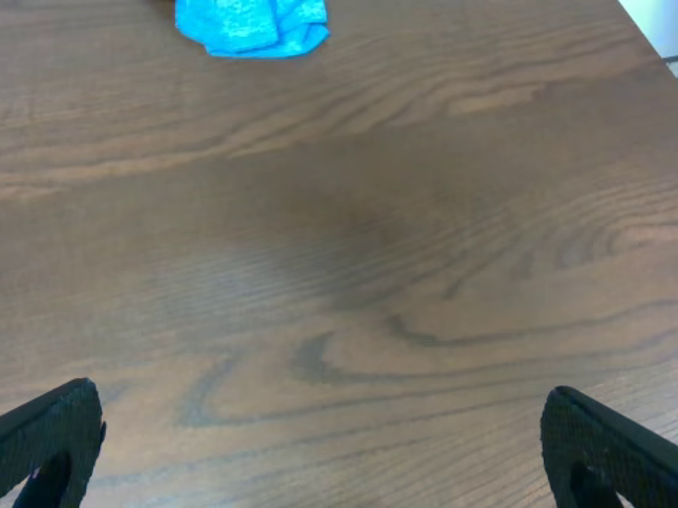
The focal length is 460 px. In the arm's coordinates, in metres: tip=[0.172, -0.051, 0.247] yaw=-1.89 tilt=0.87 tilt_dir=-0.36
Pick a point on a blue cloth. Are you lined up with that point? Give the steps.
Blue cloth: at (245, 28)
Spot straight below the gripper: (299, 452)
Offset right in the image ≈ -0.063 m
Offset up in the image ≈ 0.378 m
Image right, in the arm's axes = (cos(yaw), sin(yaw)) = (cos(-1.89), sin(-1.89)) = (-0.314, -0.949)
Image up, in the arm's axes = (-sin(yaw), cos(yaw)) = (0.949, -0.314)
Move = offset right × image right + offset up × image up = -0.063 × (-0.314, -0.949) + 0.378 × (0.949, -0.314) = (0.379, -0.059) m
New position = tip + move = (0.172, -0.051) + (0.379, -0.059) = (0.551, -0.110) m
Distance to move = √(0.379² + (-0.059)²) = 0.384 m
Lined up (within 0.02 m)? 0.384 ≥ 0.02, so no
